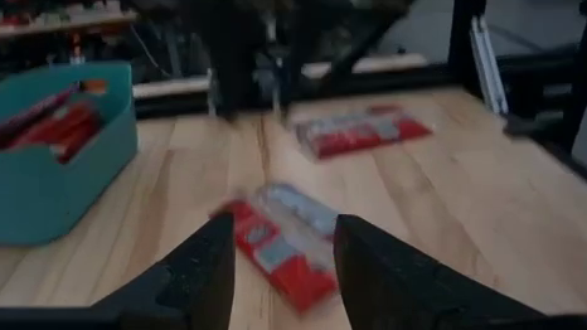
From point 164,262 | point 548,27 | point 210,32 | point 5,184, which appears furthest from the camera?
point 548,27

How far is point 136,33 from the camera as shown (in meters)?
2.933

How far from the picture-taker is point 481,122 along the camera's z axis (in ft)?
1.944

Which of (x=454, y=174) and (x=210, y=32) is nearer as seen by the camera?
(x=210, y=32)

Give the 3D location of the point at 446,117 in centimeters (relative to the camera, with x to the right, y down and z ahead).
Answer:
(21.8, -6.8, 61.0)

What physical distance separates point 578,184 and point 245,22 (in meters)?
0.402

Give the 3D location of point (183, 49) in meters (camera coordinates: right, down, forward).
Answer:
(-0.867, -0.904, 3.121)

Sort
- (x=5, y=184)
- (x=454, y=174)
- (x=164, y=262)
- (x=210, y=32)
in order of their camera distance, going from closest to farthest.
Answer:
1. (x=164, y=262)
2. (x=210, y=32)
3. (x=5, y=184)
4. (x=454, y=174)

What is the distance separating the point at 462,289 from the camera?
6.8cm

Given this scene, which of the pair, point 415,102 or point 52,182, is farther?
point 415,102

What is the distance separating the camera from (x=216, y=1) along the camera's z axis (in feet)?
0.759

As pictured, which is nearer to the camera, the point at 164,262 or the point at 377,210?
the point at 164,262

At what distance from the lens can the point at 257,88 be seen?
27.78 inches

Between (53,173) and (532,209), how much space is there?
472 mm

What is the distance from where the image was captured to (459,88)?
0.702m

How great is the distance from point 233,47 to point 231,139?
1.156 ft

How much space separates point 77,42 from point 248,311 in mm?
2841

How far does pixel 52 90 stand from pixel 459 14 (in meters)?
0.638

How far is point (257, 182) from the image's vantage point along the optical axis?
1.604 ft

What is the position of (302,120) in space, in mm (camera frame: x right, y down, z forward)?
(13, -69, 630)

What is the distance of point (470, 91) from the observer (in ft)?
2.264

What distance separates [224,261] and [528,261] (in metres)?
0.353

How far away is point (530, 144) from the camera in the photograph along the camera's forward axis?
20.97 inches
